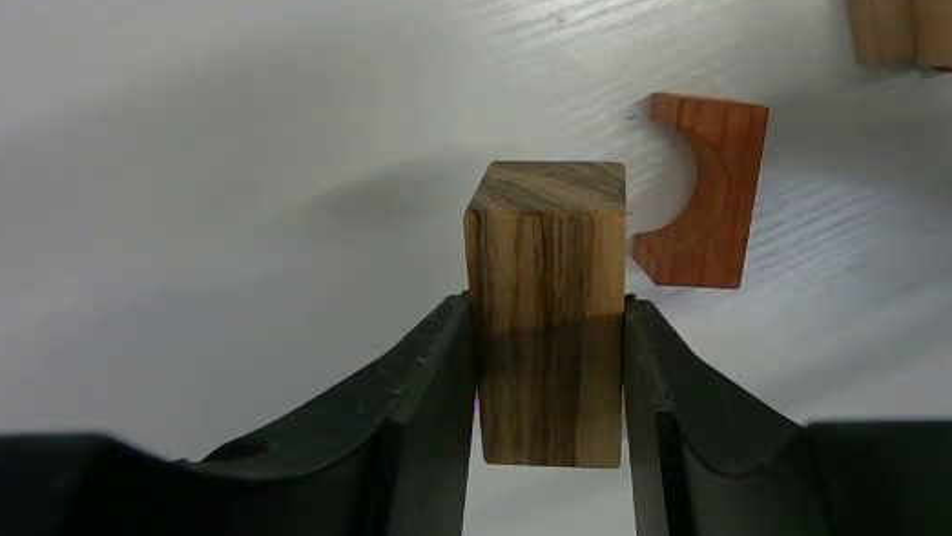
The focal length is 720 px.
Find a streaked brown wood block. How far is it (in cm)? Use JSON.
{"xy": [544, 223], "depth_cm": 12.9}
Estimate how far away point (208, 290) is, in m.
0.230
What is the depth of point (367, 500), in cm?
7.1
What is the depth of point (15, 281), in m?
0.219
